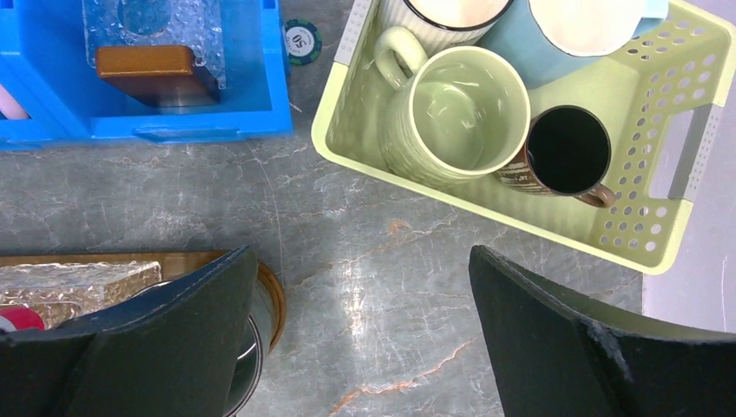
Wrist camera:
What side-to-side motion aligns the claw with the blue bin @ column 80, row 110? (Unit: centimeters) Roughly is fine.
Left 19 cm

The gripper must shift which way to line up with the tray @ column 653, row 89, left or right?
Right

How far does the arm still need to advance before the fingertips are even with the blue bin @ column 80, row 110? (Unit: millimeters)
~126 mm

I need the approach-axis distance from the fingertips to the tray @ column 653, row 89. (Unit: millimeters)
~228 mm

